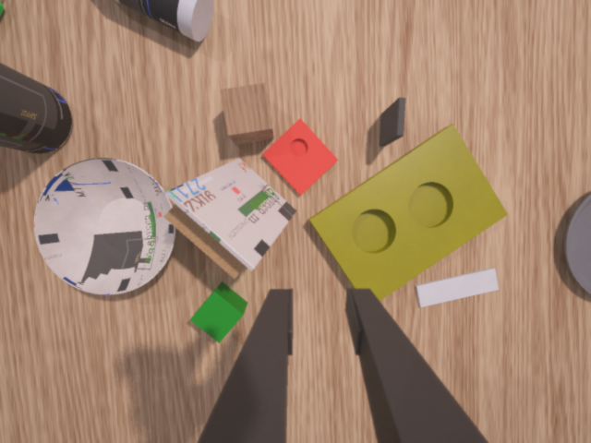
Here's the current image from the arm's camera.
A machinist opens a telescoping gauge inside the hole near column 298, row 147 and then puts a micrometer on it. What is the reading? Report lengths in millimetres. 21
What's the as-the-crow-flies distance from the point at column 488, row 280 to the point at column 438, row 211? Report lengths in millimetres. 107
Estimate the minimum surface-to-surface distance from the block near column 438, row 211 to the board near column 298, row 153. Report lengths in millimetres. 28
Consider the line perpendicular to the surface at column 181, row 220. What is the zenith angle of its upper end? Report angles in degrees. 0
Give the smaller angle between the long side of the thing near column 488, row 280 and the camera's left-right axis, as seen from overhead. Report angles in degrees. 12
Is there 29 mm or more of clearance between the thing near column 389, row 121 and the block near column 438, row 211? No
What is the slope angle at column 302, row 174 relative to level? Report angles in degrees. 0
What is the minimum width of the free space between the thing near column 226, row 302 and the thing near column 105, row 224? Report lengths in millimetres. 55
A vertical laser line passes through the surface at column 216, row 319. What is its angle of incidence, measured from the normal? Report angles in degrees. 0
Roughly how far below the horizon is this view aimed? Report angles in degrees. 86
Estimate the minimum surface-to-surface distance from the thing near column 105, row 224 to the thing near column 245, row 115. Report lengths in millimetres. 84
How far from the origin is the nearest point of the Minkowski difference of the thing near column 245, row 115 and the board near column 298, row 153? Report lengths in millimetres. 5
